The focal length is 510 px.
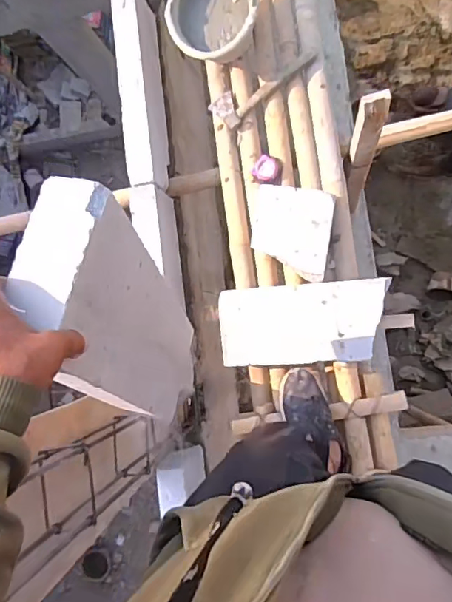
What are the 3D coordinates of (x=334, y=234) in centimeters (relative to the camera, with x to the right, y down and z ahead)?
(29.7, -18.3, 140.7)

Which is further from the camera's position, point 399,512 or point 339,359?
point 339,359

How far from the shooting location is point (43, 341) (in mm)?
458

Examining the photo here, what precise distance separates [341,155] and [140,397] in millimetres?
961

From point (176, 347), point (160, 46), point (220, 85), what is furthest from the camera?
point (160, 46)

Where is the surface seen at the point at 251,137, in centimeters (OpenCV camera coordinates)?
(7.3, -47.4, 146.7)

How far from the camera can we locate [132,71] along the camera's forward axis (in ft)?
4.674

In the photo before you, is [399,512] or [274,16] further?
[274,16]

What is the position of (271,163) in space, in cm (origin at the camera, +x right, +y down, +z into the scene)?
(12.8, -38.6, 142.3)

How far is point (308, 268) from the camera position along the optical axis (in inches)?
54.10

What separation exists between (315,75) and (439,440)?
4.711ft

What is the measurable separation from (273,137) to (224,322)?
550 millimetres

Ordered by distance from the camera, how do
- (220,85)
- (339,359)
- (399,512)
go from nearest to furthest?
1. (399,512)
2. (339,359)
3. (220,85)

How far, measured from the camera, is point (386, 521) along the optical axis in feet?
1.215

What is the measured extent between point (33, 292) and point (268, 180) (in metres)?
0.992

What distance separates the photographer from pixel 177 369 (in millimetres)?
1016

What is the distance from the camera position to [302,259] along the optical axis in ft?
4.532

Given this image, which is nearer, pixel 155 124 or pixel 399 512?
pixel 399 512

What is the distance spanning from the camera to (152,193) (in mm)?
1397

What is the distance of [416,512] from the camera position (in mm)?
362

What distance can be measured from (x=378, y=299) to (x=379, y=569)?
1029mm

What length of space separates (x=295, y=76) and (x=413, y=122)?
360mm

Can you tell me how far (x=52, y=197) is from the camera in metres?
0.543
